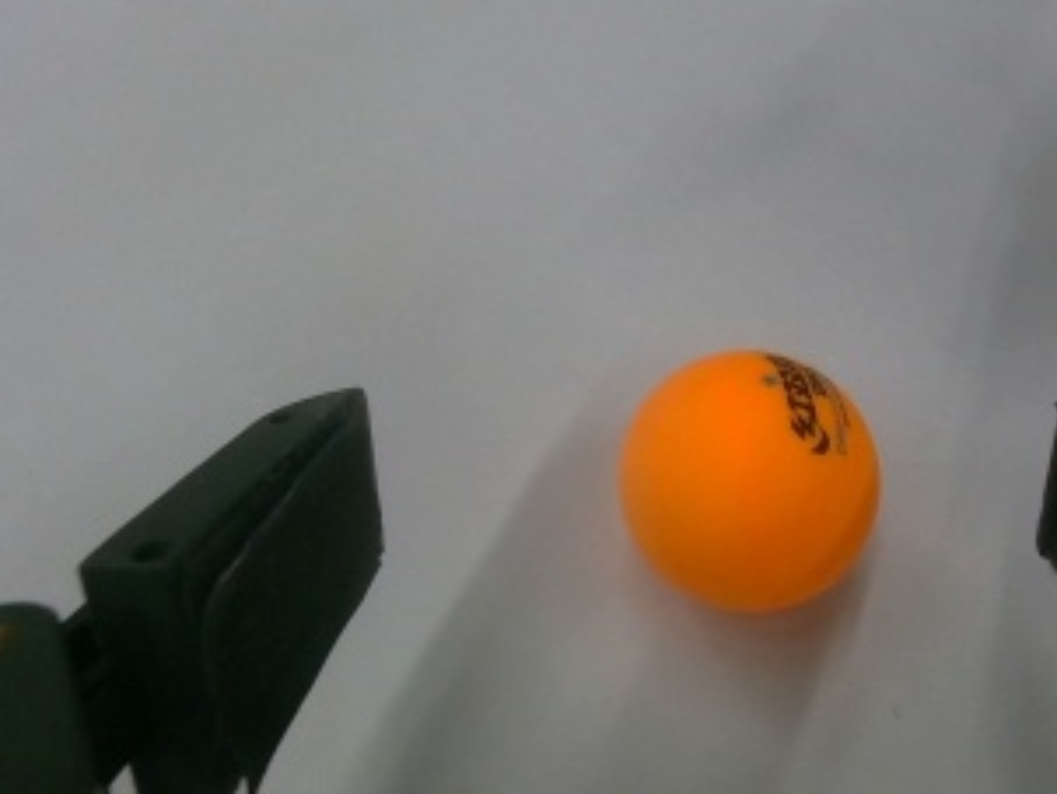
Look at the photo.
Input: the orange ball near (750, 477) how wide
Report lengths in inches.
Output: 1.5
Input: Range to the orange ball near (750, 477) (inches)?
Output: 4.0
